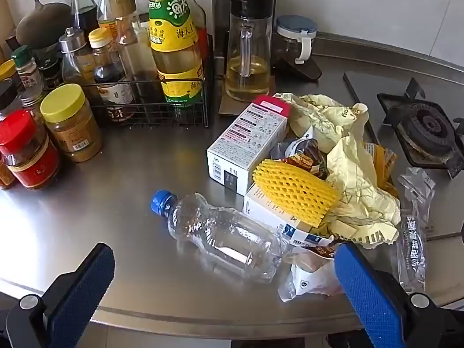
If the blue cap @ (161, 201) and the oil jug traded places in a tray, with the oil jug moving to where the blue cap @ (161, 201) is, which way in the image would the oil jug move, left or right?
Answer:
left
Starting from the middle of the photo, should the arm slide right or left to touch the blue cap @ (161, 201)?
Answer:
left
